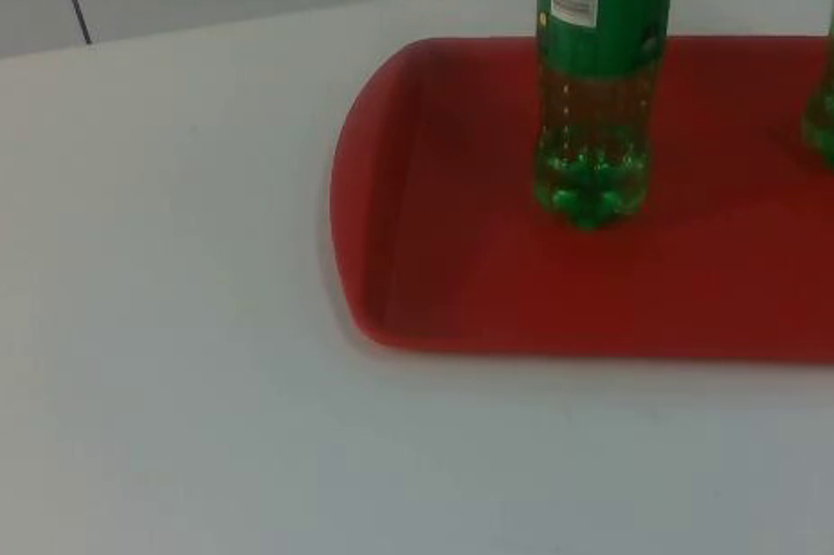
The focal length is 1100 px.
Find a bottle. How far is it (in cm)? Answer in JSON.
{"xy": [602, 2], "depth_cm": 47.7}
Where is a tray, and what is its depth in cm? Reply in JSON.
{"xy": [759, 254], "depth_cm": 55.9}
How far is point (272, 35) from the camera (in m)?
0.71
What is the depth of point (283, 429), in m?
0.50
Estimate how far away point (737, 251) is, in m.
0.56
